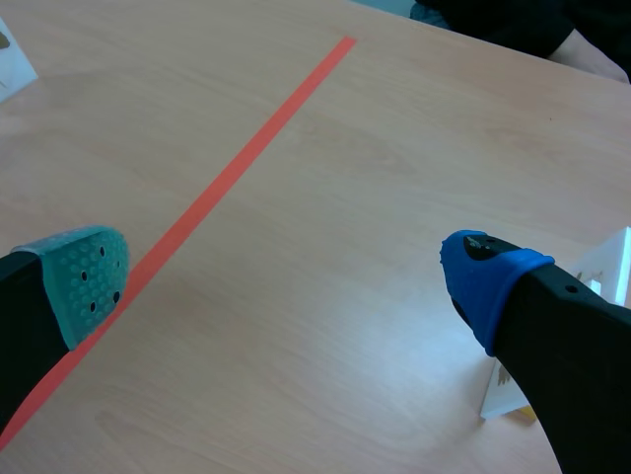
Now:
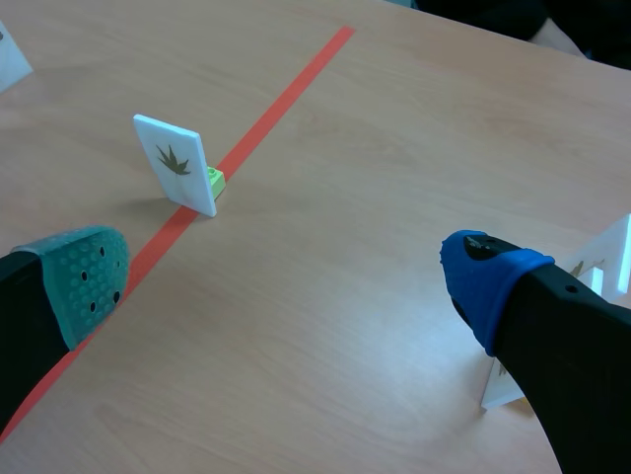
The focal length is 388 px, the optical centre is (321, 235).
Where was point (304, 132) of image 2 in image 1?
[305, 141]
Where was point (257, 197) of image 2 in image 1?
[259, 205]
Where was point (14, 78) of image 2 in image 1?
[19, 84]
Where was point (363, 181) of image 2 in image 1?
[363, 189]
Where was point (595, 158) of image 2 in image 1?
[593, 169]
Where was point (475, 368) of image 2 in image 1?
[474, 377]
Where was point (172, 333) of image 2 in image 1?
[172, 339]
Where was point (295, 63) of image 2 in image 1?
[297, 72]
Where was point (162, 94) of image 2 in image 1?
[165, 101]
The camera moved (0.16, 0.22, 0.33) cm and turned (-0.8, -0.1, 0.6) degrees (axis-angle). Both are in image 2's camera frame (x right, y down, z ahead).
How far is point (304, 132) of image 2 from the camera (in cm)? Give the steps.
Same point in image 1: (305, 141)
Lens distortion: small
Corrected for the turn = (305, 141) rotated by (0.8, 0.1, -0.6) degrees = (305, 135)
Shift in y = 135 - 132 = 3 px, too small to triangulate
Depth by eye ~ 42.8 cm
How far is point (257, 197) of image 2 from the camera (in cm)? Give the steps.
Same point in image 1: (259, 205)
Lens distortion: small
Corrected for the turn = (259, 205) rotated by (0.8, 0.1, -0.6) degrees = (259, 200)
Shift in y = 200 - 197 = 3 px, too small to triangulate
Depth by eye ~ 37.7 cm
